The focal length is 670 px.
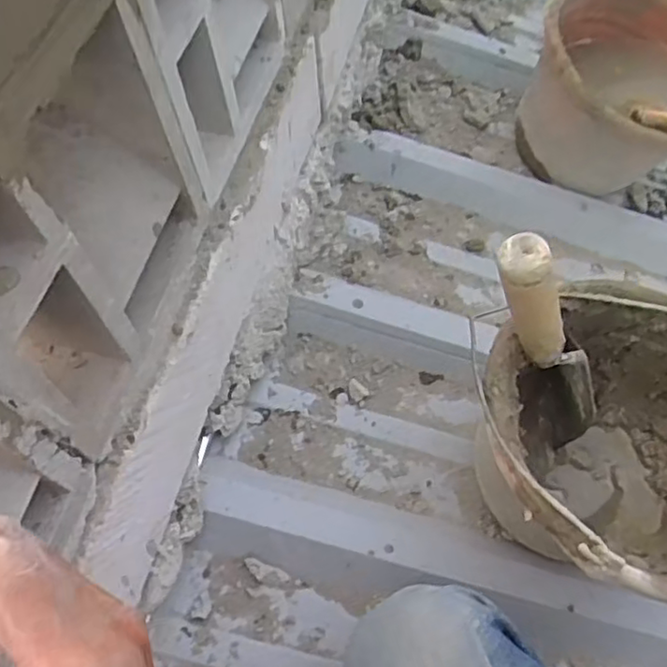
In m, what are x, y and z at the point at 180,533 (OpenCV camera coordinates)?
(-0.118, 0.154, 0.516)

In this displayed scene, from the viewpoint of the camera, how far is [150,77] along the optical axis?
1.273 ft

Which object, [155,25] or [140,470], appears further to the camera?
[140,470]

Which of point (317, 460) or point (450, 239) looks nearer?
point (317, 460)

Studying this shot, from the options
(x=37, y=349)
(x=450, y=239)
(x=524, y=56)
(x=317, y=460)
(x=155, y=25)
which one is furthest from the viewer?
(x=524, y=56)

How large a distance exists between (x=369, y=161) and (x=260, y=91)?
0.712 feet

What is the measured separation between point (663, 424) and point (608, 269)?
238mm

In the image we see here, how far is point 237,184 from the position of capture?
53.7 cm

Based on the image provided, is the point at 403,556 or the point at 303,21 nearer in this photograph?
the point at 403,556

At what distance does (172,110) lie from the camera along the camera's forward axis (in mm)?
422

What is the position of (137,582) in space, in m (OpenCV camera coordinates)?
(-0.134, 0.171, 0.460)

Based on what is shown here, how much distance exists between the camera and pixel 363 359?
2.139 feet

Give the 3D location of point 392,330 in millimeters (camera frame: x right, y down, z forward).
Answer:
(58, -3, 655)

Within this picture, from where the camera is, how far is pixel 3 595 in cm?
17.2

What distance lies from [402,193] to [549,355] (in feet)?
1.142

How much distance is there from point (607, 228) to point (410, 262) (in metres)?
0.264

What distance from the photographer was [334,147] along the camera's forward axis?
743 millimetres

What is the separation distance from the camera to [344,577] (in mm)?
550

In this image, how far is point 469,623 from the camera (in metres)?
0.398

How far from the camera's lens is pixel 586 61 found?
811 mm

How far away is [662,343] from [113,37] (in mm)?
462

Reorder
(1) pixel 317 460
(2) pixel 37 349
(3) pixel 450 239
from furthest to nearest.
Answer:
(3) pixel 450 239, (1) pixel 317 460, (2) pixel 37 349

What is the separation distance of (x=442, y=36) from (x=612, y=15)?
20.8 centimetres
